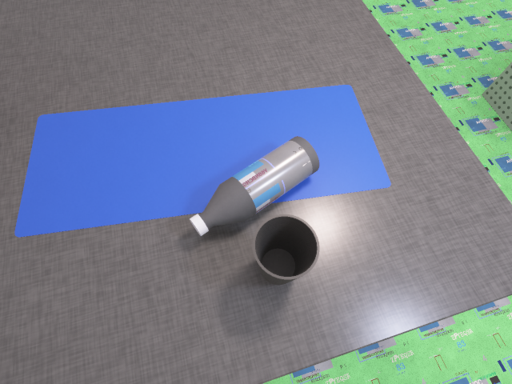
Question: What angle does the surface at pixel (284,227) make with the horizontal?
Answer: 83°

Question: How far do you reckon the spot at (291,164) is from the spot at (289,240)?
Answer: 4.4 inches

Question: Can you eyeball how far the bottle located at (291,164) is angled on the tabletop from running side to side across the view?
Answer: 37°

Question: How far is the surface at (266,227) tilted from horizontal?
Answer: 82°

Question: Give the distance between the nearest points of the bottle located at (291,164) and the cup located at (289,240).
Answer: 1.7 inches

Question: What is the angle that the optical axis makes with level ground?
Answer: 63°

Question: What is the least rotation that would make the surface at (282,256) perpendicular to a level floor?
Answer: 90°

